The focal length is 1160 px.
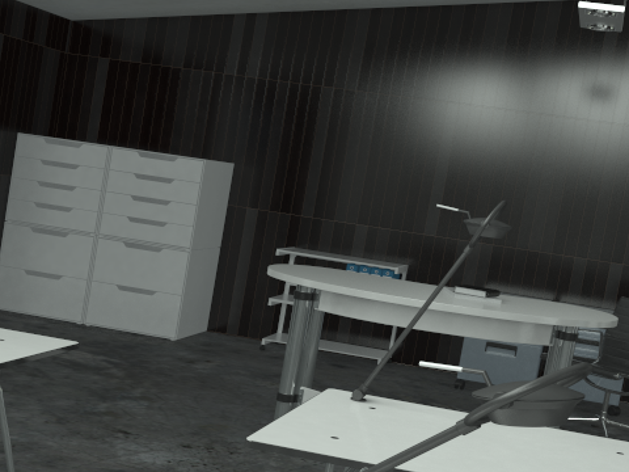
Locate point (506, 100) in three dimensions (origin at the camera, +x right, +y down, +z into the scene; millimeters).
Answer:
(1248, -881, 7510)

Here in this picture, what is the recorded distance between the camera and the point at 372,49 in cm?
772

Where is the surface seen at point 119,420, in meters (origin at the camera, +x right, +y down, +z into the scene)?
(-0.85, 0.81, 5.13)

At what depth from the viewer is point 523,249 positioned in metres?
7.50

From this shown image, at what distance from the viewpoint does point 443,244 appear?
7.62 meters

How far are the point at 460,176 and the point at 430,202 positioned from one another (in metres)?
0.26

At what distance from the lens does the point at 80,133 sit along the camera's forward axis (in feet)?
27.0

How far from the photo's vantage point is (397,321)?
4.84 m

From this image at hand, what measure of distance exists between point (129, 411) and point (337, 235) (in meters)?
2.77

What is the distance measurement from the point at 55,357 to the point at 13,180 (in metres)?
1.75

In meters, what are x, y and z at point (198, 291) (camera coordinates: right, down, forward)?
(-0.76, 0.37, 7.70)

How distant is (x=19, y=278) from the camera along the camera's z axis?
25.3 ft

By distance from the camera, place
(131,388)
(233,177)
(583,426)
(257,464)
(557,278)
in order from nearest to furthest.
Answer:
(257,464)
(131,388)
(583,426)
(557,278)
(233,177)

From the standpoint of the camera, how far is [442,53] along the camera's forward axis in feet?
25.0

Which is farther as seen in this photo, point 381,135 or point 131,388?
point 381,135

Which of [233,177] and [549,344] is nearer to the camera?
[549,344]

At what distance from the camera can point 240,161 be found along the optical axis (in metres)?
7.94

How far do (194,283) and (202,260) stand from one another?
17 cm

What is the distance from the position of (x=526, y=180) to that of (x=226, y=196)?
2013 millimetres

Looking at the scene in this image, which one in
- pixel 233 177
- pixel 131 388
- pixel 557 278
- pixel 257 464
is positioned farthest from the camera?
pixel 233 177

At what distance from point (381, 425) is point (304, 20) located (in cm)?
554

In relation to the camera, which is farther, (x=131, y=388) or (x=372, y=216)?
(x=372, y=216)

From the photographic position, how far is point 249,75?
7.92m
